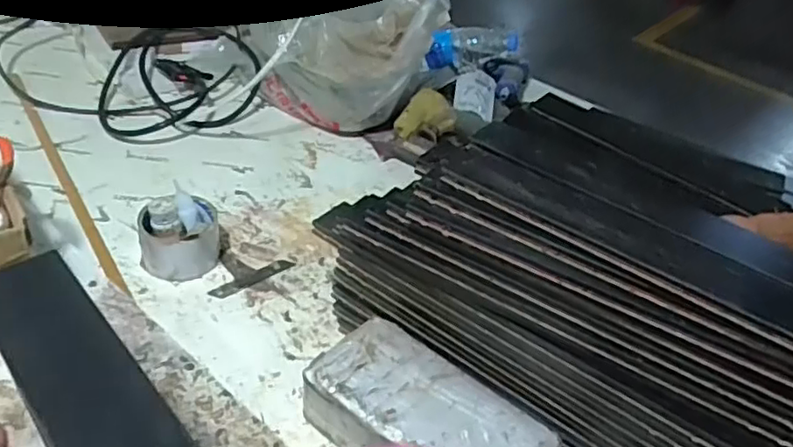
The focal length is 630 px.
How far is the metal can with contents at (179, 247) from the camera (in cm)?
69.1
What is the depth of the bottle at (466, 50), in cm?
112.7
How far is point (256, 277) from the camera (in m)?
0.703
